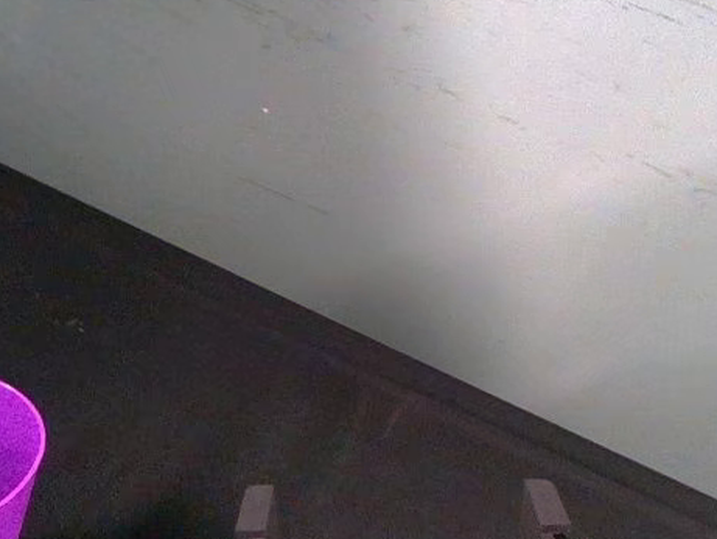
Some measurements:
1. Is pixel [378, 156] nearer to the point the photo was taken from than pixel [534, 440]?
No.
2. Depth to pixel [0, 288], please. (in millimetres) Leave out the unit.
357
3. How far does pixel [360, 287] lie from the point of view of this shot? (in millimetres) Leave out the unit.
761
